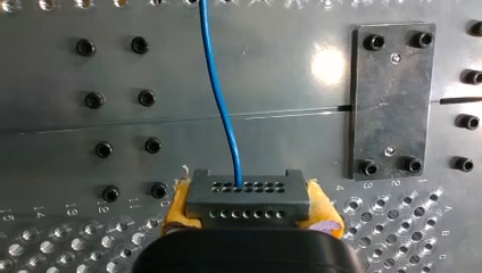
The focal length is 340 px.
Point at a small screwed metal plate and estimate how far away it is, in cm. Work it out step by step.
Pixel: (392, 99)
Opposite edges: (386, 179), (394, 24)
Span in the image = √((394 − 386)² + (179 − 24)²) = 155 px
Physical span ≈ 10.0 cm
Depth = focal length × physical span ÷ span in the image = 340 × 10.0 ÷ 155 = 21.9 cm
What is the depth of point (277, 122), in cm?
22.2
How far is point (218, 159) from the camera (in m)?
0.22
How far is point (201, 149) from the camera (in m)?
0.22
